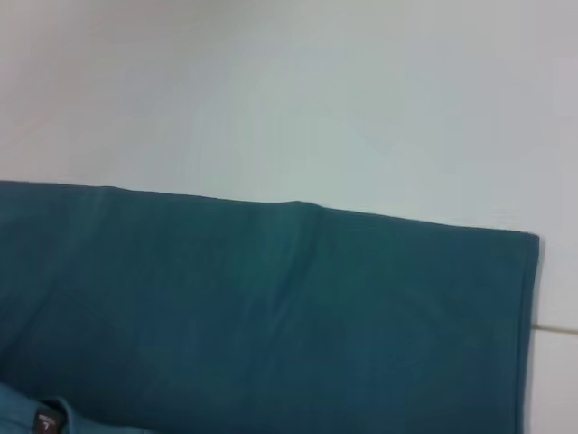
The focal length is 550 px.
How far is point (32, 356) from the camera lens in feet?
1.296

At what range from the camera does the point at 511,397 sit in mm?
318

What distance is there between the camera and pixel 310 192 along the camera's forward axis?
46.4cm

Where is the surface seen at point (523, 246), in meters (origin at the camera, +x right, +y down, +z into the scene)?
(0.162, 0.019, 0.390)

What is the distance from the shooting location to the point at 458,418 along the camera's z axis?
0.315 m

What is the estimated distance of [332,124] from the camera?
52.1 cm

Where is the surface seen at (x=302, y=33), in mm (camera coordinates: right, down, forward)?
(10, -219, 646)

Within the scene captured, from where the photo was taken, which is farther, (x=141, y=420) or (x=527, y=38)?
(x=527, y=38)

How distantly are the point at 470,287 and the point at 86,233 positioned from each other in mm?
316

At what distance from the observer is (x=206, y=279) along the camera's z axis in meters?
0.417

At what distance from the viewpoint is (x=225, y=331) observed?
38.3 centimetres

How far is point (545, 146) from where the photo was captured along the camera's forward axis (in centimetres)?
45.9

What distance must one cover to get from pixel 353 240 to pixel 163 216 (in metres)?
0.169

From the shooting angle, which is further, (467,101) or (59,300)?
(467,101)

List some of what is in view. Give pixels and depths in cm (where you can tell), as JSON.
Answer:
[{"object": "neck label", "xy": [45, 421]}, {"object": "shirt", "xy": [272, 308], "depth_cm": 38.8}]

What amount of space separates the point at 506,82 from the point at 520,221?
0.582 feet

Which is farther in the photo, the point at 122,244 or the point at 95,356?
the point at 122,244

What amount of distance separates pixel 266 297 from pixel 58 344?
154 mm
